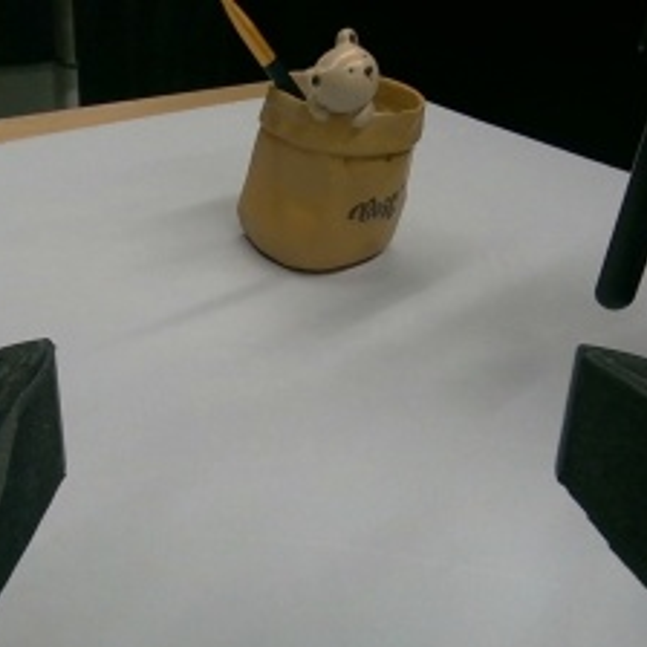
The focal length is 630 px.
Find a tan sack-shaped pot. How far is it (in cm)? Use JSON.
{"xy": [322, 194], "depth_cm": 28.5}
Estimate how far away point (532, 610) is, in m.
0.175
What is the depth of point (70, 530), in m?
0.179
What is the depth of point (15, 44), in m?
1.603
